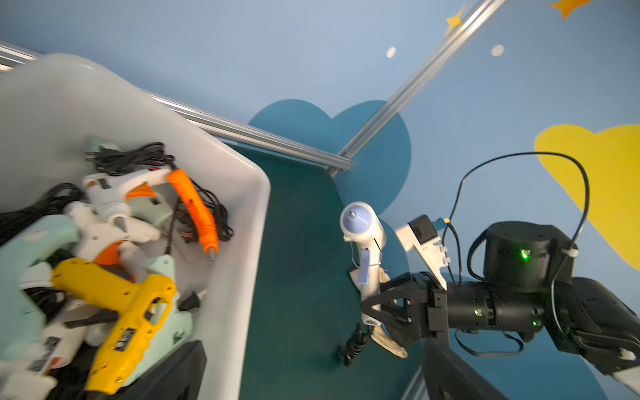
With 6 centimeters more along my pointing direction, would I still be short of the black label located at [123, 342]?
yes
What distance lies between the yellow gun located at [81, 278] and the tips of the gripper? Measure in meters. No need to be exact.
0.27
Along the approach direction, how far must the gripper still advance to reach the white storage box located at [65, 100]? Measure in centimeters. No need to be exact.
26
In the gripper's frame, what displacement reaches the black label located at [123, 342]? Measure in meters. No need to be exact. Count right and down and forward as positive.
-0.18, 0.11, 0.08
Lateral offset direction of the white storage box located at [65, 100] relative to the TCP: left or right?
left
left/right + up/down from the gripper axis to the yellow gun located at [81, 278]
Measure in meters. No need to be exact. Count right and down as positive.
-0.24, 0.07
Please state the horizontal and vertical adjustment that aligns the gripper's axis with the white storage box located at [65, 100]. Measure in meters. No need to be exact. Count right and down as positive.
-0.33, -0.08
